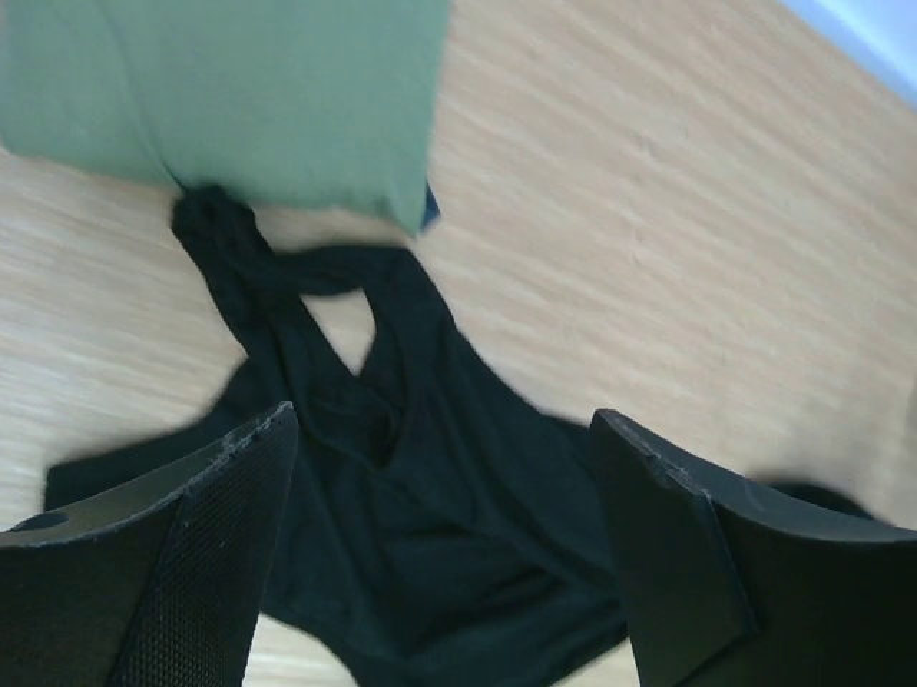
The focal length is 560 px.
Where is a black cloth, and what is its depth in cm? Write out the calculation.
Pixel: (444, 557)
Opposite edges: (287, 621), (455, 323)
Span in pixels = sqrt((455 - 287)**2 + (621 - 323)**2) = 342 px
Actual span ~ 20.5 cm
Distance = focal length * actual span / span in pixels = 560 * 20.5 / 342 = 33.6 cm
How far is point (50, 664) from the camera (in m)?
0.06
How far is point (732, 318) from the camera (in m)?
0.45
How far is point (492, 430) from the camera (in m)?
0.36
